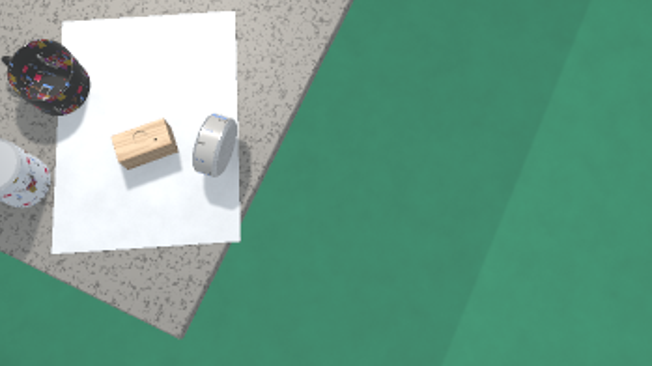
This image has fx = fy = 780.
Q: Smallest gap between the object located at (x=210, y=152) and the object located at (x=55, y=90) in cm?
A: Around 19.8 cm.
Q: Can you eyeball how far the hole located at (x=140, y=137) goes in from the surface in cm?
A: Around 0.3 cm.
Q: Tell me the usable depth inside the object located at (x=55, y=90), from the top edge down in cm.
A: Around 6.9 cm.
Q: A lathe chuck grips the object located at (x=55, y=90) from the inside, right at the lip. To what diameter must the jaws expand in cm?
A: Around 8.7 cm.
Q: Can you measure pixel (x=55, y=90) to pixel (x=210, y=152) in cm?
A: Around 28.1 cm.
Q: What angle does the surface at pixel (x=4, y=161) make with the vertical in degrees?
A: Around 90 deg.
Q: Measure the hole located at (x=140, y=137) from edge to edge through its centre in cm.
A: Around 2.0 cm.
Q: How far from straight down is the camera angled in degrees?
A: Around 12 deg.
